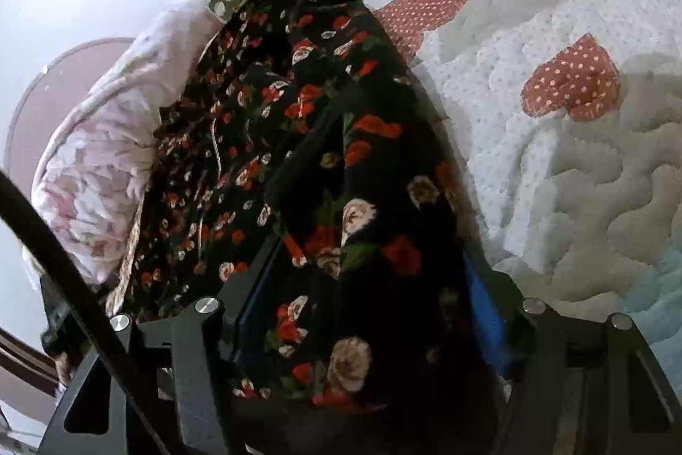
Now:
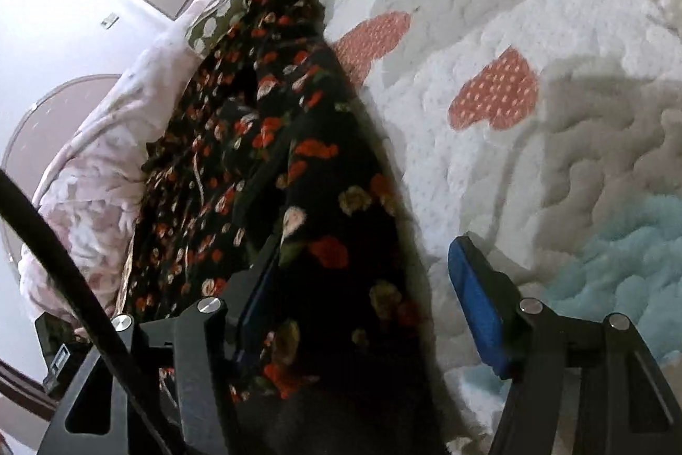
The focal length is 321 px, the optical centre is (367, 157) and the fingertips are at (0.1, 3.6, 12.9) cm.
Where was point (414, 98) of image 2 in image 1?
[479, 76]
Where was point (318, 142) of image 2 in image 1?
[379, 119]
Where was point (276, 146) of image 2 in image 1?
[320, 118]
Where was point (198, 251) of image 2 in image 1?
[215, 228]
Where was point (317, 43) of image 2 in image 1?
[359, 8]
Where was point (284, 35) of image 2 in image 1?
out of view
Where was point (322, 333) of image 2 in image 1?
[391, 352]
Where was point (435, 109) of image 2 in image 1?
[505, 91]
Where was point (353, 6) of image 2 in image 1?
out of view
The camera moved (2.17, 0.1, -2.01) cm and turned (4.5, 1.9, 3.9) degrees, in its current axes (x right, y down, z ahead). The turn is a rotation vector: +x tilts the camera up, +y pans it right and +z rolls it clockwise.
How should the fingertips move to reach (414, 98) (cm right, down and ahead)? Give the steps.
Same point in image 1: (479, 76)
Lens distortion: too large to triangulate
Depth ≈ 17.2 cm
Right of the camera = (x - centre x) × depth / focal length = (414 - 367) × 17.2 / 321 = 2.5 cm
Down from the camera = (y - centre y) × depth / focal length = (98 - 157) × 17.2 / 321 = -3.2 cm
Offset = (right, down, depth) - fingertips = (2.5, -3.2, 17.2) - (0.1, 3.6, 12.9) = (2.4, -6.8, 4.3) cm
Would closing now pinch that exact spot? no
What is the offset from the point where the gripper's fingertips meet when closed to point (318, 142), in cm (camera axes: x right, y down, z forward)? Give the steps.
Same point in image 1: (379, 119)
Lens distortion: small
With the camera's turn undone = (379, 119) rotated by (-4.5, -1.9, -3.9) degrees = (367, 144)
Parallax in x = 367 - 318 = 49 px
Pixels from centre = 367 - 367 = 0 px
Depth = (focal length × move right - pixels from centre × move ahead) / parallax = (321 × 2.17 - 0 × (-2.01)) / 49 = (696.57 - 0) / 49 = 696.57 / 49 = 14.2 cm
Right of the camera = (x - centre x) × depth / focal length = (318 - 367) × 14.2 / 321 = -2.2 cm
Down from the camera = (y - centre y) × depth / focal length = (142 - 157) × 14.2 / 321 = -0.7 cm
Offset = (right, down, depth) - fingertips = (-2.2, -0.7, 14.2) - (0.1, 3.6, 12.9) = (-2.3, -4.3, 1.3) cm
Would closing now pinch that exact spot? no
